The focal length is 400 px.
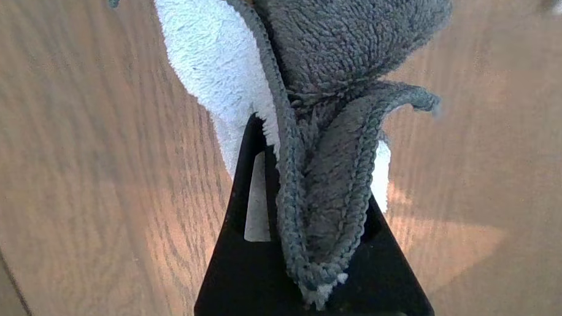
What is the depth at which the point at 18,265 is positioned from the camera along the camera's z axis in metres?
0.341

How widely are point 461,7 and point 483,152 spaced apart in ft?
0.346

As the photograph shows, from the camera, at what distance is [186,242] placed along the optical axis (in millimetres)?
329

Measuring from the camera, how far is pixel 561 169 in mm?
292

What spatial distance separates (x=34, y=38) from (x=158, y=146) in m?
0.103

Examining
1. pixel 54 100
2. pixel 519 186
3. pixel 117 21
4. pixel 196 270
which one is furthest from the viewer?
pixel 196 270

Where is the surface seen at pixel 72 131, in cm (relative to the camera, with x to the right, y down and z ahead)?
(-14.6, -1.9, 27.0)

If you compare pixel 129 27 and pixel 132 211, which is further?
pixel 132 211

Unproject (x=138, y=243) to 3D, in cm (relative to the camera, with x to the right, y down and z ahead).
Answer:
(-11.9, 7.2, 32.9)

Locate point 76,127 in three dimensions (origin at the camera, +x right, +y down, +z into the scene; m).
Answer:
(-0.143, -0.021, 0.269)

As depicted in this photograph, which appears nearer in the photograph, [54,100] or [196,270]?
[54,100]

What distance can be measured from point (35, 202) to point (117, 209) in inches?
2.56

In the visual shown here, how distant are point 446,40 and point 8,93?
11.14 inches

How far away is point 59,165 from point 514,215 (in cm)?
34.4

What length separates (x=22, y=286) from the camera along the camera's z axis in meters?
0.355

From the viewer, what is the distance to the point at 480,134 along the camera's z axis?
0.909ft

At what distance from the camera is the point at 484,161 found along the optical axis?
289 mm

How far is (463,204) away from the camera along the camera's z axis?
1.014 ft

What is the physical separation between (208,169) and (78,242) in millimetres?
138

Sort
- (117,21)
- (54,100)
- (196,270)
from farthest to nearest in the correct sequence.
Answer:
(196,270)
(54,100)
(117,21)

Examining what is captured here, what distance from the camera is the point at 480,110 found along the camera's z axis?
10.53 inches

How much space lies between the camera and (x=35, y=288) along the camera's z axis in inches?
14.04

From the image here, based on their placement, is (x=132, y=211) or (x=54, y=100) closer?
(x=54, y=100)
